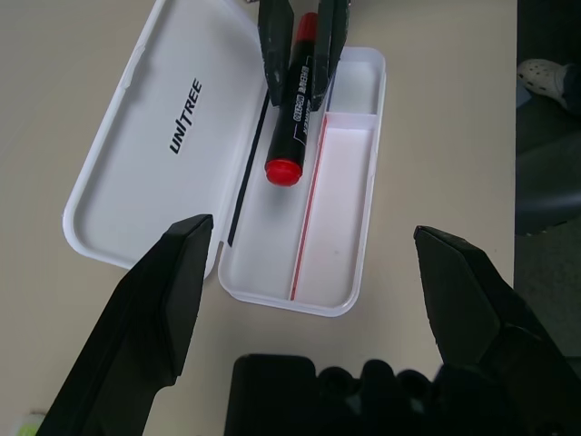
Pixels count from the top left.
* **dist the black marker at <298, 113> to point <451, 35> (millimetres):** 174
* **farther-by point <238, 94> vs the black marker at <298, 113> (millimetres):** 66
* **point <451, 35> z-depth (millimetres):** 278
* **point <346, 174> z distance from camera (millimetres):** 243
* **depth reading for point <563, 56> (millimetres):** 1152
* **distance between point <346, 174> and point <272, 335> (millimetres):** 114
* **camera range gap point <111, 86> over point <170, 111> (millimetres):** 95
